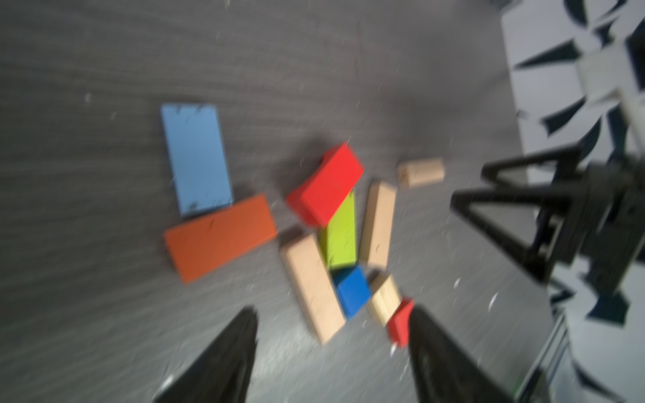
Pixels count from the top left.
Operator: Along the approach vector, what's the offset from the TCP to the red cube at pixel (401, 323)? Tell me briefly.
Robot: Around 8.0 centimetres to go.
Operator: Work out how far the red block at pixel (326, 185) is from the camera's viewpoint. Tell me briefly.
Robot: Looks like 16.9 centimetres.
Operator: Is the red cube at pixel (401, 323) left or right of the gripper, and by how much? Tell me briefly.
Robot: 7.0 centimetres right or so.
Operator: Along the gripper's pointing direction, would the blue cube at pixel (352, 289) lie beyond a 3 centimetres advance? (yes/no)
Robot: Yes.
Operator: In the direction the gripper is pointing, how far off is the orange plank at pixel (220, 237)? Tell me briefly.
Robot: About 5.2 centimetres, forward only.
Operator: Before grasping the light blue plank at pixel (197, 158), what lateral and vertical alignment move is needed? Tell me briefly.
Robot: About 7.9 centimetres left and 4.3 centimetres up.
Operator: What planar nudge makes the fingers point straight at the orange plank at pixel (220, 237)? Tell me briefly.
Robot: That's 6.6 centimetres left and 0.2 centimetres up.
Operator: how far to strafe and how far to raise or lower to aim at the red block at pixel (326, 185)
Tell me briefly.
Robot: The offset is 0.1 centimetres left and 1.6 centimetres up.
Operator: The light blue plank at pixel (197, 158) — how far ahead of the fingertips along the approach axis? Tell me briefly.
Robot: 7.0 centimetres from the fingertips.
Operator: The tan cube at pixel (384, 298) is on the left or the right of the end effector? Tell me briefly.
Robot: Confirmed: right.
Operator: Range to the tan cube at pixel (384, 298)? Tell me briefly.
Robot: 21.1 centimetres.
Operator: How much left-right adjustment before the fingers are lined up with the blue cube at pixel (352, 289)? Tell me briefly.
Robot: 2.0 centimetres right, more or less.
